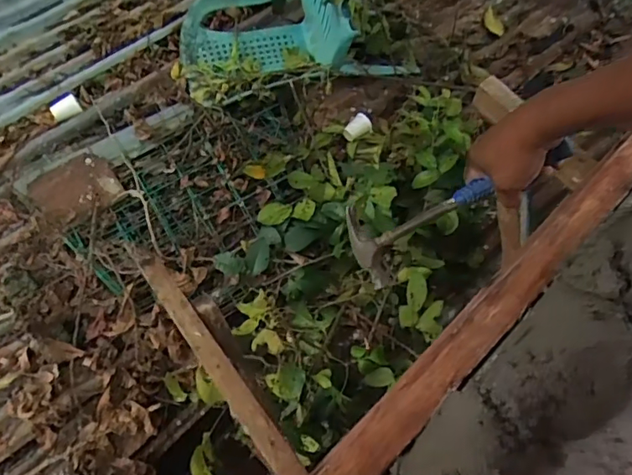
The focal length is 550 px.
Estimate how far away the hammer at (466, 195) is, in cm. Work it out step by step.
Edges: (370, 275), (566, 138)
Actual size across the line of sight ≈ 26.7 cm
Size in pixels = sqrt((566 - 370)^2 + (275 - 138)^2) = 239 px
Distance = focal length * actual size / size in pixels = 550 * 26.7 / 239 = 61.4 cm
